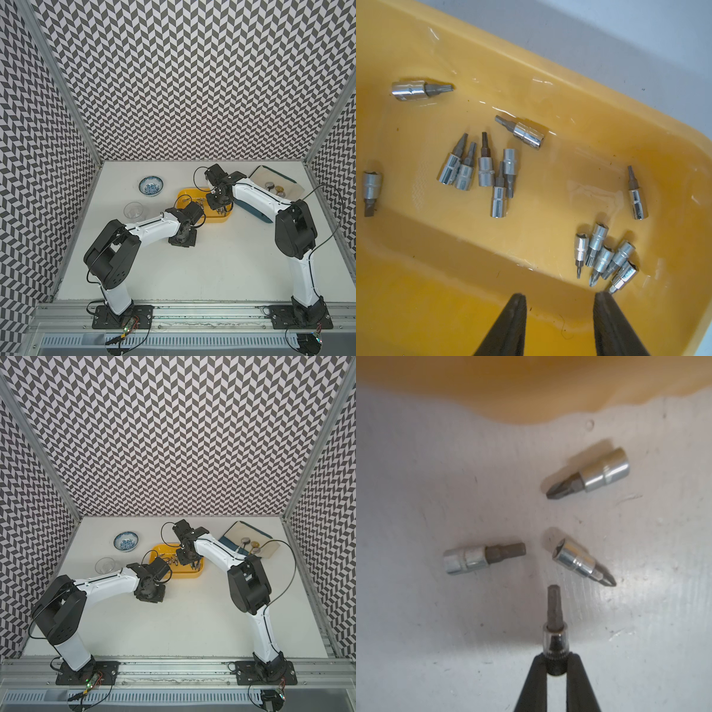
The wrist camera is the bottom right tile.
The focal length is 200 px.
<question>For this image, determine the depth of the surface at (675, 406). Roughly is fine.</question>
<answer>Depth: 3 inches.</answer>
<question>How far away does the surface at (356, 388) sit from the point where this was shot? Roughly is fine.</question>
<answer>Roughly 3 inches.</answer>
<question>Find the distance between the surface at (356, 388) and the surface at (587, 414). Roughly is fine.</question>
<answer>3 inches</answer>
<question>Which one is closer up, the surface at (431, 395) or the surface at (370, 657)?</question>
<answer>I'd say the surface at (431, 395).</answer>
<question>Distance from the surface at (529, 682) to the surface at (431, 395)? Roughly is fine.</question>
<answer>My estimate is 4 inches.</answer>
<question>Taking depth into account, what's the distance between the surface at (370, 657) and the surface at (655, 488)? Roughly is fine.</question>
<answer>That's roughly 6 inches.</answer>
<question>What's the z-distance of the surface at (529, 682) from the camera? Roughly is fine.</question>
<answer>I'd say 3 inches.</answer>
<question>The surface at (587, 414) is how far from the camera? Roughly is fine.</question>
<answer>3 inches, roughly.</answer>
